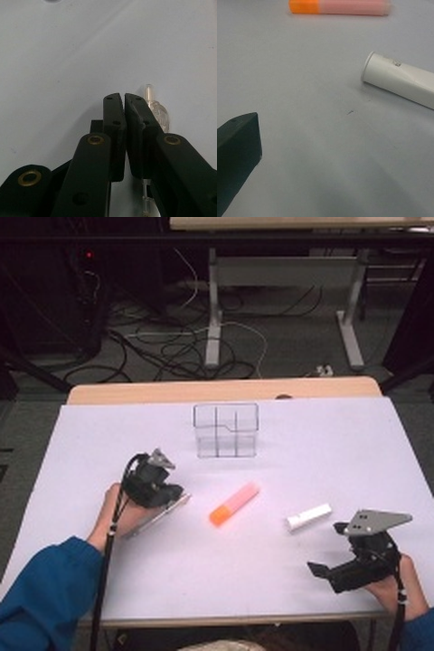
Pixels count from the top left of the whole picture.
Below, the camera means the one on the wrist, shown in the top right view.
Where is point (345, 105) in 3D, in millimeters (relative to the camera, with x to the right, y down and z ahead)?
(16, -3, 160)

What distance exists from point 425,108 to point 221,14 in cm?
25.8

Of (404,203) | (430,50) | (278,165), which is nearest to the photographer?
(404,203)

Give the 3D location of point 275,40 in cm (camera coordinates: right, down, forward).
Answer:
(-5.4, -7.4, 21.3)

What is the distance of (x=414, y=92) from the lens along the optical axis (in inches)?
5.62

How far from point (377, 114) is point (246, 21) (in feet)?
0.634

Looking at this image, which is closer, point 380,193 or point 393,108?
point 380,193

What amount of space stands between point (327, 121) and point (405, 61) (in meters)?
0.095

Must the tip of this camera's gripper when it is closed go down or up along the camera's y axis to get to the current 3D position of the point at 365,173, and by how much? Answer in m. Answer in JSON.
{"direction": "down", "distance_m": 0.035}

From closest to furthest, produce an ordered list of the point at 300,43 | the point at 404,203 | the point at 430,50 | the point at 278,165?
the point at 404,203
the point at 278,165
the point at 430,50
the point at 300,43

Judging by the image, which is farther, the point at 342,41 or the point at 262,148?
the point at 342,41

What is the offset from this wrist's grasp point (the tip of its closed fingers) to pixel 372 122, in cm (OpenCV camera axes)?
(2.2, 0.2, 3.7)

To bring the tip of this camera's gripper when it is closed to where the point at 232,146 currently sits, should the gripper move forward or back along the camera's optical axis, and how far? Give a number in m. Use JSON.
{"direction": "back", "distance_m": 0.040}

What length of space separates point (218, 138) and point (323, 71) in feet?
0.415

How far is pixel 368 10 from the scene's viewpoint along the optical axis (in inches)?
8.43

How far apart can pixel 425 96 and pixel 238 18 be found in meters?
0.229

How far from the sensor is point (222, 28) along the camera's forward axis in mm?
233

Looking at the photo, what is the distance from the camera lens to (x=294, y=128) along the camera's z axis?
152 mm

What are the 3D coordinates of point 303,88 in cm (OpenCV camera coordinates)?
(-1.9, -1.7, 17.3)

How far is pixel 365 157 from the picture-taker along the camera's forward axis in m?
0.135

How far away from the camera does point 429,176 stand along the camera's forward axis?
0.408ft

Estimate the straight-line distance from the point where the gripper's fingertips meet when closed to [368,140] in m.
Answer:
0.038

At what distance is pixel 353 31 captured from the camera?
21.0cm

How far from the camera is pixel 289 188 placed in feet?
0.423

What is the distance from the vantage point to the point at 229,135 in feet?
0.234

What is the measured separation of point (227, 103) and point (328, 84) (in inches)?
3.50

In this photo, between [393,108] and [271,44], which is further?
[271,44]
